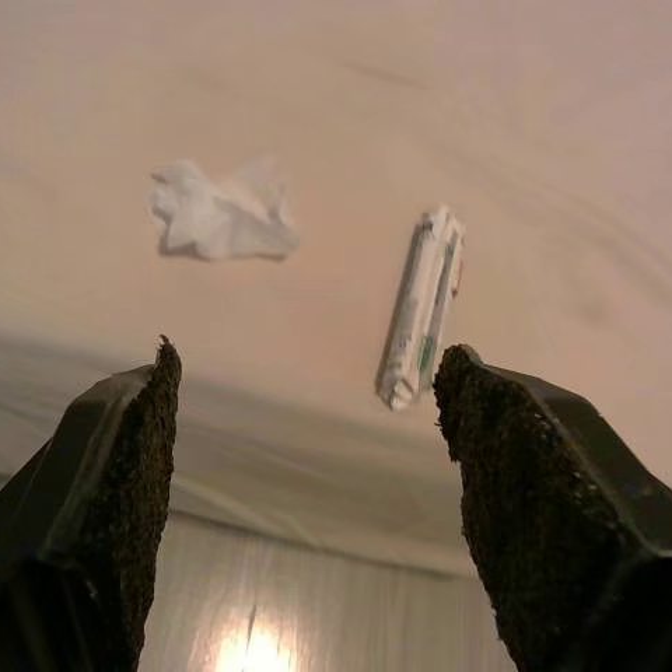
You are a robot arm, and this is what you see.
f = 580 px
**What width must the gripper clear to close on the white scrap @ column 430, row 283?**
A grasp on the white scrap @ column 430, row 283 requires a jaw opening of about 27 mm.

